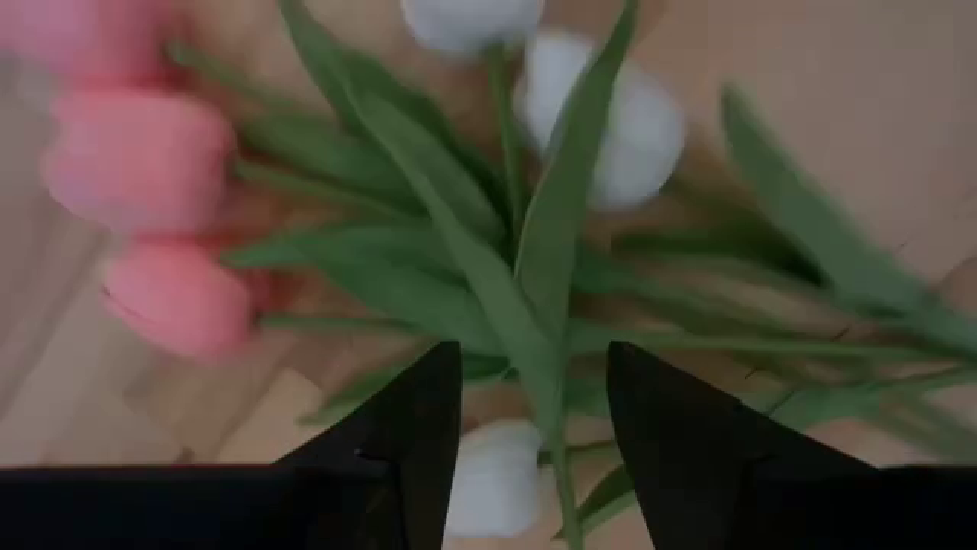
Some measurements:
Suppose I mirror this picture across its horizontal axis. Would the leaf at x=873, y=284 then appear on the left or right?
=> Right
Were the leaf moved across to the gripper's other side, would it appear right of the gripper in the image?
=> No
